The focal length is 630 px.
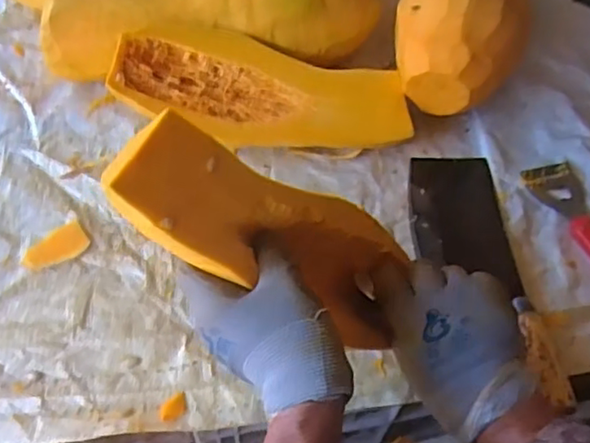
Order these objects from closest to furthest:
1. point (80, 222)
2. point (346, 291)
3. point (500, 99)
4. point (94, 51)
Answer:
point (346, 291) → point (80, 222) → point (94, 51) → point (500, 99)

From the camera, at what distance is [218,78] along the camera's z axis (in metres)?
0.631

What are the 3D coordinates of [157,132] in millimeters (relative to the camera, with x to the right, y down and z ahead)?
(-83, -54, 377)

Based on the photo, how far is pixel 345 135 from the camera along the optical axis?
0.644m

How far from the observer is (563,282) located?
0.595 m

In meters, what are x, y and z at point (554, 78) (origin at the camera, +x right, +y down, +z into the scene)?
(0.303, -0.167, 0.750)

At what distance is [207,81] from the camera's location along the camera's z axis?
630mm

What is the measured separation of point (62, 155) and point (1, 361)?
0.728 feet

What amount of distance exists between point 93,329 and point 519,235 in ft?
1.345

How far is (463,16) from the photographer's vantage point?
0.602 m

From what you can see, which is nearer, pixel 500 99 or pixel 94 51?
pixel 94 51

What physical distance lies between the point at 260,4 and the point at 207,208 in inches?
12.79

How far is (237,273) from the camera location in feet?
1.285

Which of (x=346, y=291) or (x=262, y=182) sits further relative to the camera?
(x=346, y=291)

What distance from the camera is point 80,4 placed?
643 mm

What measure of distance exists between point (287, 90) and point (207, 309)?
312 mm

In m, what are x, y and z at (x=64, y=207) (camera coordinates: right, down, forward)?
(-0.226, -0.014, 0.607)

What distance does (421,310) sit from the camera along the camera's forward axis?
1.485 ft

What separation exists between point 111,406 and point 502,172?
1.464 feet

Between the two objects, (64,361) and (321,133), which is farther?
(321,133)

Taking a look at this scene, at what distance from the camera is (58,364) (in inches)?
20.51

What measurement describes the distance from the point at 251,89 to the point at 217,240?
288 millimetres

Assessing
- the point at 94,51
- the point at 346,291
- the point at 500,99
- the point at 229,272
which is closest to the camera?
the point at 229,272
